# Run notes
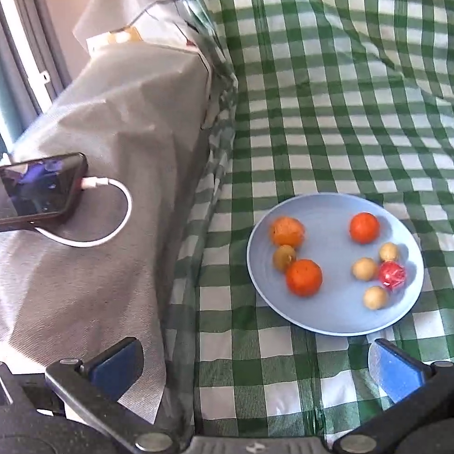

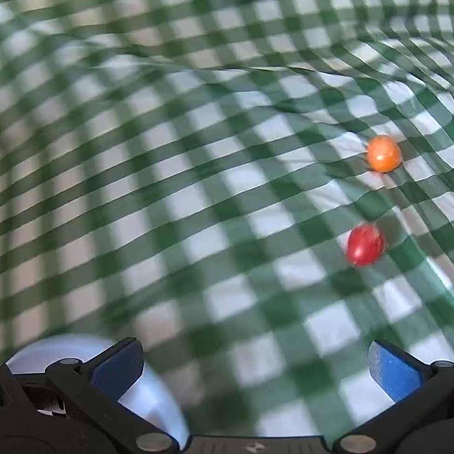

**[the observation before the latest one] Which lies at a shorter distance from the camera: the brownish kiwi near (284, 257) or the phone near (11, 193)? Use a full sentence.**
Comparing how far the brownish kiwi near (284, 257) and the phone near (11, 193) are from the camera, the nearer is the phone.

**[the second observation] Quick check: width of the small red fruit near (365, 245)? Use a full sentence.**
A gripper closing on the small red fruit near (365, 245) needs an opening of about 0.035 m.

